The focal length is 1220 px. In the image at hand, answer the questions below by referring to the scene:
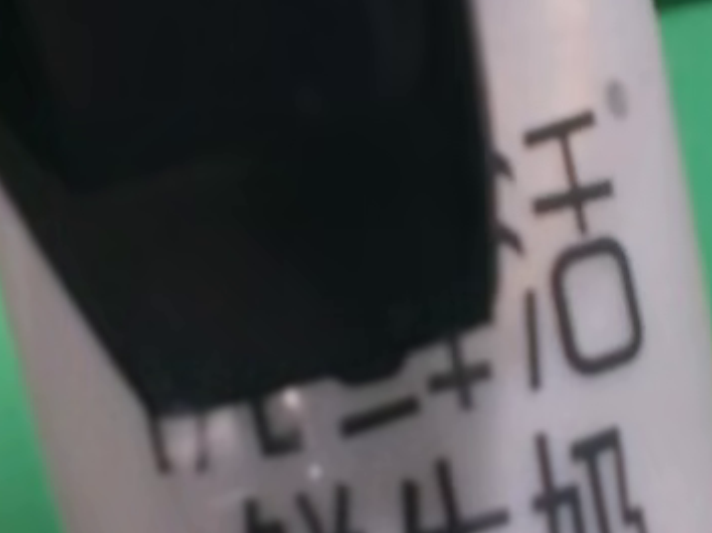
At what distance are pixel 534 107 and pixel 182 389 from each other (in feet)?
0.099

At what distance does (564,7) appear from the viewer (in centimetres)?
8.5

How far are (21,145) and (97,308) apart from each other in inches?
0.40

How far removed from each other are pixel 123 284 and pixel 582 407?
0.103 ft

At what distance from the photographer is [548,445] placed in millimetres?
81

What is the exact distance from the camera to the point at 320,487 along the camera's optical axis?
80 millimetres

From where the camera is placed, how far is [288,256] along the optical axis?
72mm

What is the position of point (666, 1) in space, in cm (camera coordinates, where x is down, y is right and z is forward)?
(-9.4, 11.0, 43.3)

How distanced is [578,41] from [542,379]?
24mm

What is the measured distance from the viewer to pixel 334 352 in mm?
73

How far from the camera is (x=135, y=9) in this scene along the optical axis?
70 millimetres

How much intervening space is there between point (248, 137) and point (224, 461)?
0.023 m

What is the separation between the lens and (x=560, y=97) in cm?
8.4

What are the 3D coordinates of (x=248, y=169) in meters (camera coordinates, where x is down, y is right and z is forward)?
(-0.005, -0.006, 0.071)

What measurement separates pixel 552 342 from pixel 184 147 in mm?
28

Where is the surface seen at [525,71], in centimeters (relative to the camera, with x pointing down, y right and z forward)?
(-1.3, 1.2, 8.3)

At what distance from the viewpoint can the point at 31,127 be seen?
0.237 ft

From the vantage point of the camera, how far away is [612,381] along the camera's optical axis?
3.27 inches
